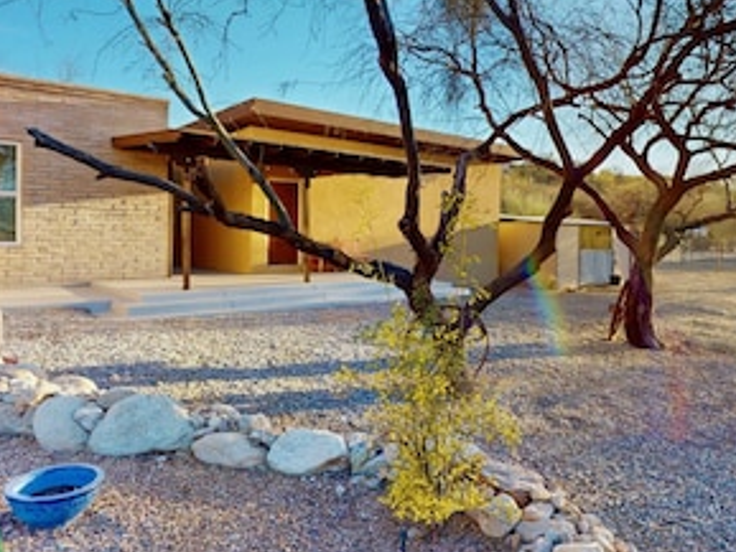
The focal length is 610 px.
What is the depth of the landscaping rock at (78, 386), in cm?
421.9
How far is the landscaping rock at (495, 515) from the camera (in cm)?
280.9
